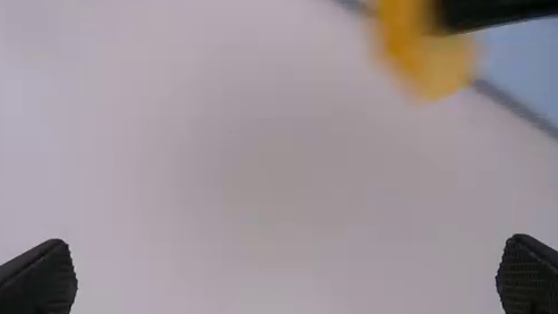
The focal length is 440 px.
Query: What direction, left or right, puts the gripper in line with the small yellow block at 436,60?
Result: right
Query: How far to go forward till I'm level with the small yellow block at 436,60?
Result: 5.1 centimeters
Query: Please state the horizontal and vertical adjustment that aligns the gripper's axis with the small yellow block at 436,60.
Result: 4.3 centimeters right and 2.7 centimeters up
